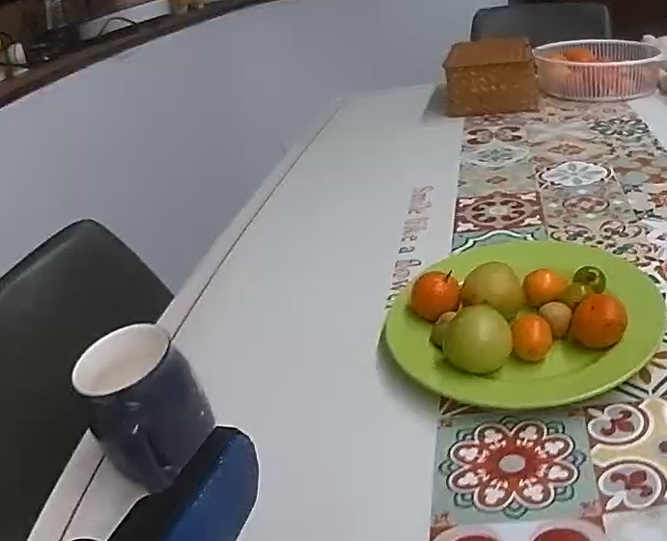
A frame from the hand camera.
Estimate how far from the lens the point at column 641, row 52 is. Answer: 102.6 cm
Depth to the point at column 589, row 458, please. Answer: 33.0 cm
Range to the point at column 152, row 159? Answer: 143.1 cm
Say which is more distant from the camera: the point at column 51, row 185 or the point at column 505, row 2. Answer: The point at column 505, row 2
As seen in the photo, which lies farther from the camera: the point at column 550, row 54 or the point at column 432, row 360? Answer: The point at column 550, row 54
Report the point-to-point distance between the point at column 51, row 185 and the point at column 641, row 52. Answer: 121.3 cm
